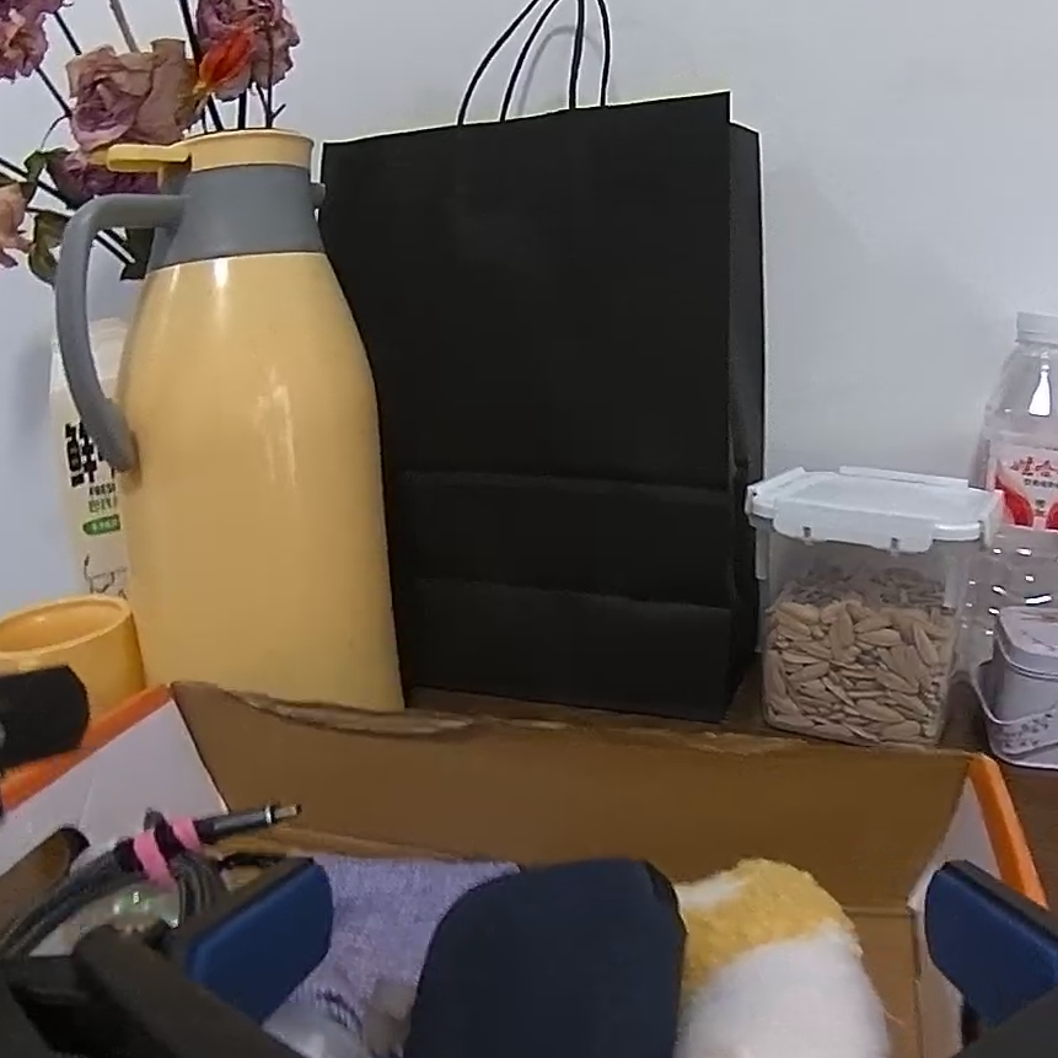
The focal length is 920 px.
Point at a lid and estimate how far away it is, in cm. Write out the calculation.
Position in the image: (886, 510)
Opposite edges: (749, 495), (996, 522)
Span in pixels = sqrt((996 - 749)^2 + (522 - 495)^2) = 248 px
True span ≈ 12.1 cm
Depth = focal length * true span / span in pixels = 920 * 12.1 / 248 = 44.9 cm
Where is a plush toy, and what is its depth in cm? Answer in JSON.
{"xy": [784, 1025], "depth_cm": 19.0}
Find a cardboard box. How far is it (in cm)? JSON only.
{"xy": [694, 804], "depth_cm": 32.2}
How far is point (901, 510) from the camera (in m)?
0.41
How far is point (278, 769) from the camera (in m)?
0.36
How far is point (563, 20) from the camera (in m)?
0.48
